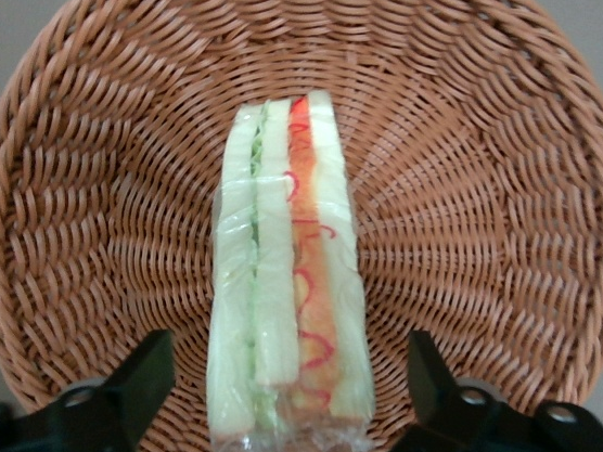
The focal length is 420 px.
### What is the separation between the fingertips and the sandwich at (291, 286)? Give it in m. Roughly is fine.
0.04 m

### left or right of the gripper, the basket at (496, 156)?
Right

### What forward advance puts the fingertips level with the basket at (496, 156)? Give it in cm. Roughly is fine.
7 cm

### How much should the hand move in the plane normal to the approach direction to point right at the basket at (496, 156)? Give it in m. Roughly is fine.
0.10 m right and 0.07 m up

